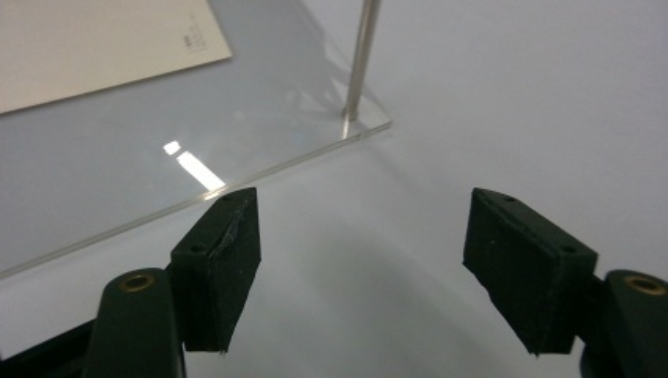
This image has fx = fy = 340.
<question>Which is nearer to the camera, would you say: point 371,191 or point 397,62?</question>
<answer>I'd say point 371,191.</answer>
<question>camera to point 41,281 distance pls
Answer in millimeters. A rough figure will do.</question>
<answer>120 mm or so.</answer>
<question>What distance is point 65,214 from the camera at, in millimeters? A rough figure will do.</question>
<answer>About 131 mm.</answer>
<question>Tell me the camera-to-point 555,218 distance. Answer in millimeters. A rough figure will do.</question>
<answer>Close to 150 mm.</answer>
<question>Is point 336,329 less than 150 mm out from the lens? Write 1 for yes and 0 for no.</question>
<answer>1</answer>
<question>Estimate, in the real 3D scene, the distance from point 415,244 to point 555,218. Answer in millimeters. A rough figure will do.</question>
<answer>Looks like 67 mm.</answer>
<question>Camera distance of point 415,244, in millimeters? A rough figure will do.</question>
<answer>137 mm, roughly.</answer>
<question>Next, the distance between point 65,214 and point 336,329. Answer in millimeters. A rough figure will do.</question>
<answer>Around 112 mm, point to point.</answer>
